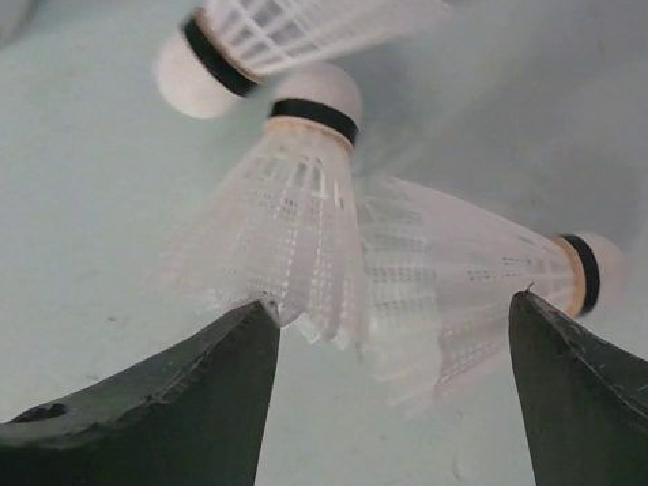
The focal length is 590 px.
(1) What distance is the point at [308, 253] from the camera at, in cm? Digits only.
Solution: 16.6
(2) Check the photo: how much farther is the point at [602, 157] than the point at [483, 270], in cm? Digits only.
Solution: 2.7
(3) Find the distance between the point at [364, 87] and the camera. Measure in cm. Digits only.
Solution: 18.4
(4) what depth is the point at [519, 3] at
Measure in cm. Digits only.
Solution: 18.0
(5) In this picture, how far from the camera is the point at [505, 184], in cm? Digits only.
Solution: 18.6
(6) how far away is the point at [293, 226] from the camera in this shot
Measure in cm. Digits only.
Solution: 16.8
